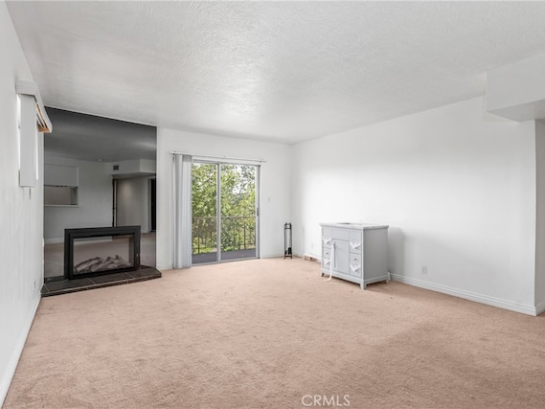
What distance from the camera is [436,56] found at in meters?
2.84

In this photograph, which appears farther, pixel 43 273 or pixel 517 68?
pixel 43 273

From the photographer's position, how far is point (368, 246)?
4513mm

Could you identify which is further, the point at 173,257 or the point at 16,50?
the point at 173,257

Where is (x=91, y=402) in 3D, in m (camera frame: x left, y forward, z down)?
(1.08, 1.93, 1.19)

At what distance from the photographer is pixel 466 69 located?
309 centimetres

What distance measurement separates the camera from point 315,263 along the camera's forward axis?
20.1ft

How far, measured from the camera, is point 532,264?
3.38 meters

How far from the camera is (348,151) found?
18.7ft

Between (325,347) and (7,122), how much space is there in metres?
2.84

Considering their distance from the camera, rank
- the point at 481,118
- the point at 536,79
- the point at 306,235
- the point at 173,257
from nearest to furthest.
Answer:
1. the point at 536,79
2. the point at 481,118
3. the point at 173,257
4. the point at 306,235

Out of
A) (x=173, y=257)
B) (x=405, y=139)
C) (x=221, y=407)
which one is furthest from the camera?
(x=173, y=257)

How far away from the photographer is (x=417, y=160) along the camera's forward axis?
4547 millimetres

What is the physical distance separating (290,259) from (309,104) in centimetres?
341

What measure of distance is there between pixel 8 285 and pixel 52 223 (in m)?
2.55

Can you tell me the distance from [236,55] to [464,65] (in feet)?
7.03

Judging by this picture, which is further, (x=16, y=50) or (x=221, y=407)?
(x=16, y=50)

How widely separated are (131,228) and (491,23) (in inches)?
198

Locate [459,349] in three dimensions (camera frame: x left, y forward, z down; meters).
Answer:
(-1.52, 2.59, 1.18)

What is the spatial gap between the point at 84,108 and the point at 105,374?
3.61 metres

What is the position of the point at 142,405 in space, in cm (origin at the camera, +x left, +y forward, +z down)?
(77, 190, 119)

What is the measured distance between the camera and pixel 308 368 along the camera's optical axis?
7.55 ft

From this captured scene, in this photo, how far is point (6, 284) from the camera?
2135mm
